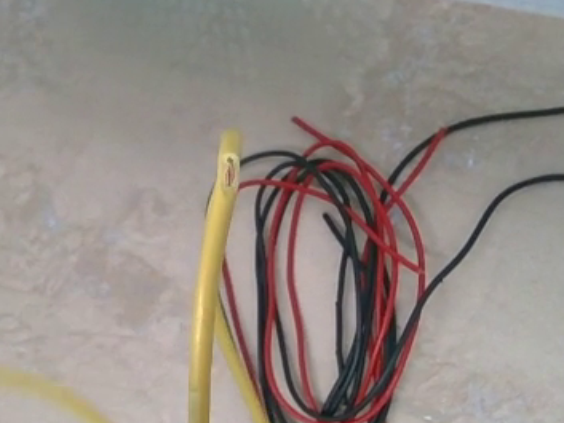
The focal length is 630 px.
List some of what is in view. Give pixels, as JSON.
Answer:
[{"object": "pale yellow wire", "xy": [205, 307]}]

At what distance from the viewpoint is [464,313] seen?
32.0 cm

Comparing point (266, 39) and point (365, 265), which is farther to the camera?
point (266, 39)

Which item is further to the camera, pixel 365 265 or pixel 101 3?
pixel 101 3

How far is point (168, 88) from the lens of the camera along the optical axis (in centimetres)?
40.8

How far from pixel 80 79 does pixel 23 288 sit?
0.495 feet

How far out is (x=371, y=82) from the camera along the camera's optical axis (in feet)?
1.208

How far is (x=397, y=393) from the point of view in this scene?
0.317 metres

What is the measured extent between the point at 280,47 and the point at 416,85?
86mm

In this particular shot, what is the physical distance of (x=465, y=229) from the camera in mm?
331

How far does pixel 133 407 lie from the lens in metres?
0.354

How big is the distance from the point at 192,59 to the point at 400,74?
0.432 feet

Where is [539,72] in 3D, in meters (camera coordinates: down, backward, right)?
(-0.070, -0.343, 0.129)

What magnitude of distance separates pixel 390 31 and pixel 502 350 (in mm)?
185

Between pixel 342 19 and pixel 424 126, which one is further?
pixel 342 19

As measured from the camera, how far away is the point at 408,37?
369mm

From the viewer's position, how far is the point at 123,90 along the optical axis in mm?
419

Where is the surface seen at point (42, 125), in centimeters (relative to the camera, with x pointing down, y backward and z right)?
(-6.2, -43.2, -16.9)
